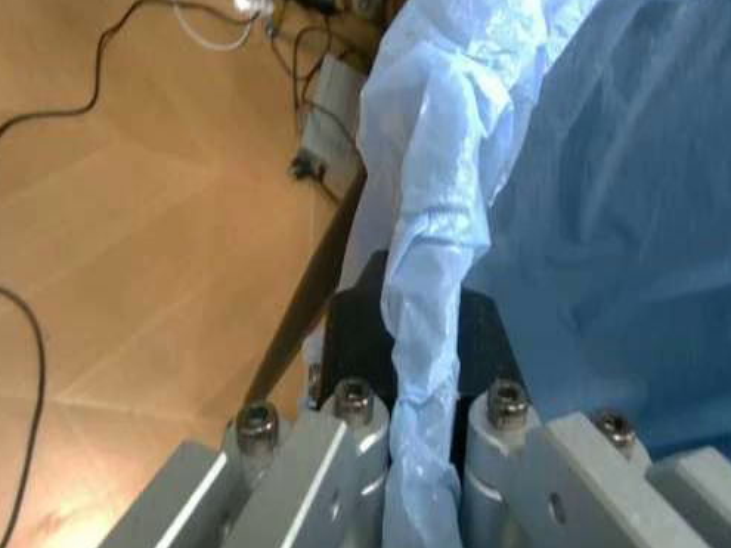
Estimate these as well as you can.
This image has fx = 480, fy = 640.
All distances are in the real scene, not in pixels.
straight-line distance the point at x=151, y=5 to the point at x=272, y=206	464 millimetres
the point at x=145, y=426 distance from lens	788 millimetres
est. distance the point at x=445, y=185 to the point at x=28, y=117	1049 millimetres
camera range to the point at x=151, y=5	1106 millimetres
